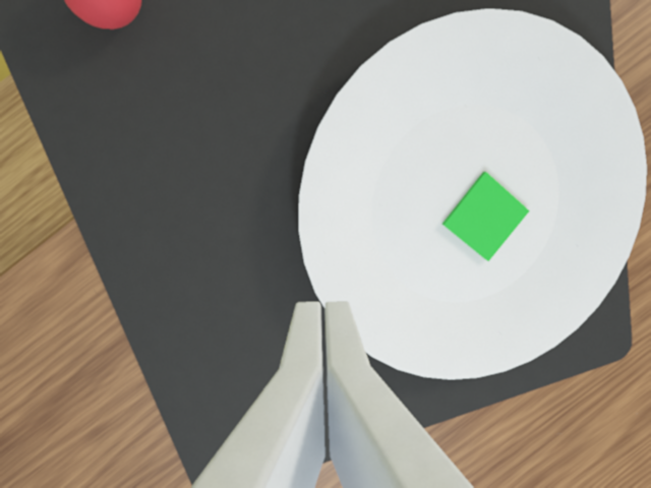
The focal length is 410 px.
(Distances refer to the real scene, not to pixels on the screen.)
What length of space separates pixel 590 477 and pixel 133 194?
46.7cm

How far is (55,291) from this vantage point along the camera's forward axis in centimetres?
27.2

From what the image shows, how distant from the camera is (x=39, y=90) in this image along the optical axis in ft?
0.797

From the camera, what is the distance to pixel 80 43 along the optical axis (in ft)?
0.790

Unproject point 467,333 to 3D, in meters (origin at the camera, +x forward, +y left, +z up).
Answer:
(0.314, -0.109, -0.069)

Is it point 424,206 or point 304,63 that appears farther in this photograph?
point 424,206

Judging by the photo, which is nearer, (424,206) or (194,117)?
(194,117)

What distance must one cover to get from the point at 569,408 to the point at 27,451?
1.427 ft

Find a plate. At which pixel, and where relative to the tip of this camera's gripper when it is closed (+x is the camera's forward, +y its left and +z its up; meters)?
[428, 158], offset (0.177, -0.072, 0.086)

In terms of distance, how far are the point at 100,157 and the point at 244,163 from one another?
0.291ft

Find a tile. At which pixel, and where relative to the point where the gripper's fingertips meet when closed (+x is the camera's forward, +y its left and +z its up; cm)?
[485, 217], offset (18.9, -11.7, 4.5)

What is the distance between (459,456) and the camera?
0.357 metres

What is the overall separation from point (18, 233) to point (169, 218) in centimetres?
78.9

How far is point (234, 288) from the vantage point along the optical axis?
28.9 centimetres

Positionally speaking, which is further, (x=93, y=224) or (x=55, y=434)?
(x=55, y=434)

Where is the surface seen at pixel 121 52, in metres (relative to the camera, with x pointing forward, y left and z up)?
(0.245, 0.122, 0.115)

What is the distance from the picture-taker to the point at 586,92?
278 mm

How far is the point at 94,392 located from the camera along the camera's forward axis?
29.2 cm

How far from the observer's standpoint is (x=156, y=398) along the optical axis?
0.982 feet
